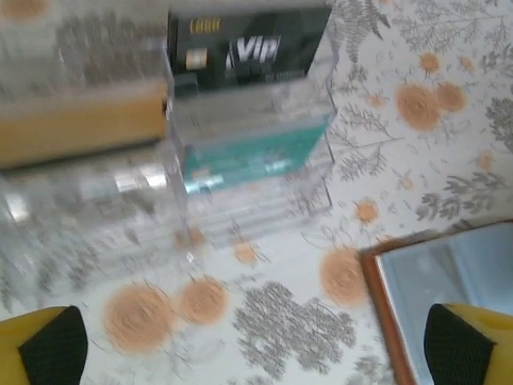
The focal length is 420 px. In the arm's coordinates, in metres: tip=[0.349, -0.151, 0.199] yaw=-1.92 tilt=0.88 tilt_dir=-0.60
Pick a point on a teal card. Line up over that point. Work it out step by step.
Teal card: at (248, 145)
Spot straight below the gripper: (171, 337)
Gap right in the picture ≈ 0.030 m
Gap up in the picture ≈ 0.099 m
Picture right, in the arm's axes = (cos(yaw), sin(yaw)) = (cos(-1.92), sin(-1.92)) = (-0.342, -0.940)
Picture up, in the arm's axes = (-sin(yaw), cos(yaw)) = (0.940, -0.342)
Move = gap right × picture right + gap up × picture up = 0.030 × (-0.342, -0.940) + 0.099 × (0.940, -0.342) = (0.083, -0.062) m
New position = tip + move = (0.349, -0.151) + (0.083, -0.062) = (0.432, -0.213) m
Distance to move = √(0.083² + (-0.062)²) = 0.104 m
Already lined up (within 0.02 m)? 0.104 ≥ 0.02, so no
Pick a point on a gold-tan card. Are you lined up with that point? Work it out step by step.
Gold-tan card: at (62, 124)
Spot straight below the gripper: (171, 337)
Gap right in the picture ≈ -0.065 m
Gap up in the picture ≈ 0.090 m
Picture right, in the arm's axes = (cos(yaw), sin(yaw)) = (cos(-1.92), sin(-1.92)) = (-0.342, -0.940)
Picture up, in the arm's axes = (-sin(yaw), cos(yaw)) = (0.940, -0.342)
Move = gap right × picture right + gap up × picture up = -0.065 × (-0.342, -0.940) + 0.090 × (0.940, -0.342) = (0.107, 0.030) m
New position = tip + move = (0.349, -0.151) + (0.107, 0.030) = (0.456, -0.121) m
Distance to move = √(0.107² + 0.030²) = 0.111 m
Lined up (within 0.02 m)? 0.111 ≥ 0.02, so no
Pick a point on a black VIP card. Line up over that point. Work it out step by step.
Black VIP card: at (248, 44)
Spot straight below the gripper: (171, 337)
Gap right in the picture ≈ 0.022 m
Gap up in the picture ≈ 0.142 m
Picture right, in the arm's axes = (cos(yaw), sin(yaw)) = (cos(-1.92), sin(-1.92)) = (-0.342, -0.940)
Picture up, in the arm's axes = (-sin(yaw), cos(yaw)) = (0.940, -0.342)
Move = gap right × picture right + gap up × picture up = 0.022 × (-0.342, -0.940) + 0.142 × (0.940, -0.342) = (0.126, -0.069) m
New position = tip + move = (0.349, -0.151) + (0.126, -0.069) = (0.475, -0.220) m
Distance to move = √(0.126² + (-0.069)²) = 0.144 m
Already lined up (within 0.02 m)? 0.144 ≥ 0.02, so no
